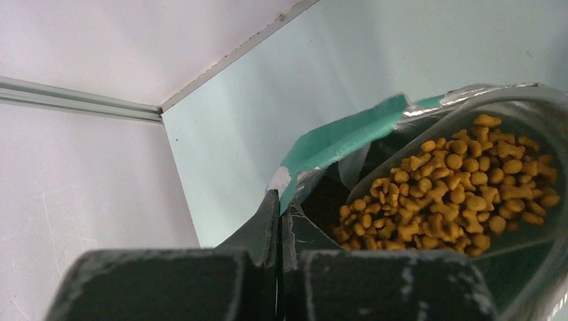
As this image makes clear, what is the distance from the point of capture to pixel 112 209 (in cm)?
53.1

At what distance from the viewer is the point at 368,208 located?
0.478 ft

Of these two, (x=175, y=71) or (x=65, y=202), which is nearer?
(x=65, y=202)

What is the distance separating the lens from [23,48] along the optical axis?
40.9cm

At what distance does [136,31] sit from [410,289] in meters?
0.533

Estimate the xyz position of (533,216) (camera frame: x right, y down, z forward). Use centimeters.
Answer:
(10.4, 2.3, 11.9)

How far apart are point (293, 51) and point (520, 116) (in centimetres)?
43.1

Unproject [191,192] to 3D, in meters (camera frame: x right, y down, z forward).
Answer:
(-0.205, 0.067, 0.623)

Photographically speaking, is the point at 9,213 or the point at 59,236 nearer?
the point at 9,213

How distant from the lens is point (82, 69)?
0.486m

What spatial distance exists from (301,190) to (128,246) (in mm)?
518

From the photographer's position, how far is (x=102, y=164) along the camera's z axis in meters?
0.547

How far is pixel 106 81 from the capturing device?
0.535m

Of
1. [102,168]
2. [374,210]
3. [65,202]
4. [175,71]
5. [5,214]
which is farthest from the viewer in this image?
[175,71]

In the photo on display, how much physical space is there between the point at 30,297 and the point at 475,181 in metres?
0.538

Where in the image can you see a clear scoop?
(375,172)

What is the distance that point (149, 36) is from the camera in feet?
1.539

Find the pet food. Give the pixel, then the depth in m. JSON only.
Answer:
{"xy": [455, 181], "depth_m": 0.129}

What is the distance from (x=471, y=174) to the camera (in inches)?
5.10
